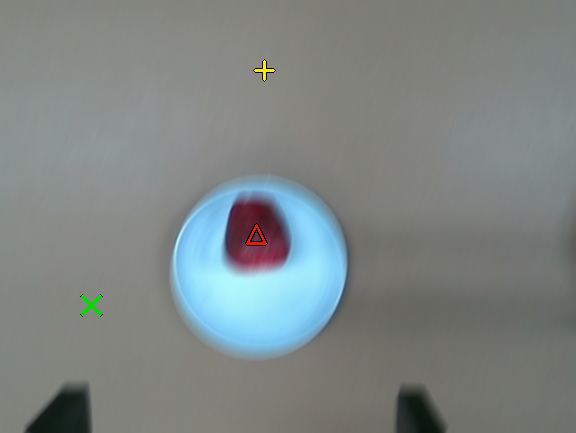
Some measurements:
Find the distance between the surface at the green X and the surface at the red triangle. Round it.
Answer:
approximately 24 centimeters
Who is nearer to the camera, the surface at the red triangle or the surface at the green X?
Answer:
the surface at the red triangle
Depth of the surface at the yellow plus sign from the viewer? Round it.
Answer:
approximately 60 centimeters
